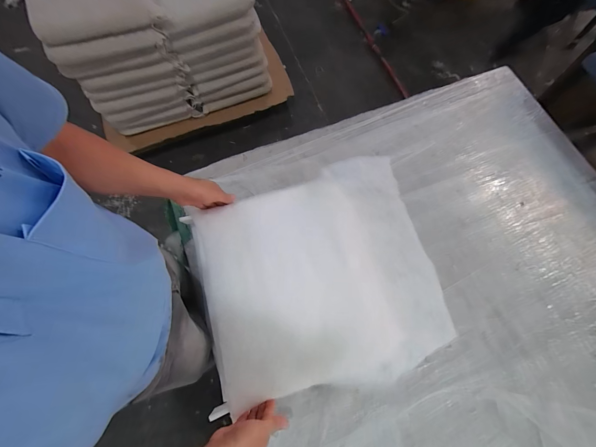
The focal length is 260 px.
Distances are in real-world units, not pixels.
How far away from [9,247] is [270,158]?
65.9 cm

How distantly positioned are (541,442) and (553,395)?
0.337 ft

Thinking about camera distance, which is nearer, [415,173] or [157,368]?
[157,368]

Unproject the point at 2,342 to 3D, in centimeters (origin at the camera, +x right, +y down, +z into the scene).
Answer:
(-20.5, 8.3, 18.2)

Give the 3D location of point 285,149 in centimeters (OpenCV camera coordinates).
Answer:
(-3.7, -22.8, 81.3)

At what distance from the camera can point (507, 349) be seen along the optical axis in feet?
2.08

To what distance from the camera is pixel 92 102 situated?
1208mm

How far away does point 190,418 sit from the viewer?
1.10 m

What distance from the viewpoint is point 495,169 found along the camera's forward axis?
788mm

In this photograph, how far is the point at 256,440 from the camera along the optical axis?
446 mm

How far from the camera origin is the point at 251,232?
68.4 centimetres

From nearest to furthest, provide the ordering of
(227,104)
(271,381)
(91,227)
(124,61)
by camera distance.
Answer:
(91,227)
(271,381)
(124,61)
(227,104)

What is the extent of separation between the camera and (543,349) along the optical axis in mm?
634

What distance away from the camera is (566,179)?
2.542 feet

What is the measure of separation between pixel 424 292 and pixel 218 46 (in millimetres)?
1287

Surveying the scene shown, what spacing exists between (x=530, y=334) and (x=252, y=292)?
0.69 metres

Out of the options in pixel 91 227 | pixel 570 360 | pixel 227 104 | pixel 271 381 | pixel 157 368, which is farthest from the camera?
pixel 227 104

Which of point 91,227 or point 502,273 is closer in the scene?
point 91,227

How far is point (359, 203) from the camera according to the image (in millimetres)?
686

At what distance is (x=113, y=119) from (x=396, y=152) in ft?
4.40

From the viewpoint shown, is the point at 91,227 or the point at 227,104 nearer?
the point at 91,227

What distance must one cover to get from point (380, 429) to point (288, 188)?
0.60 meters

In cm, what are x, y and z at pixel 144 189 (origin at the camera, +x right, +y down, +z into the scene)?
(-28.9, -6.4, 49.7)
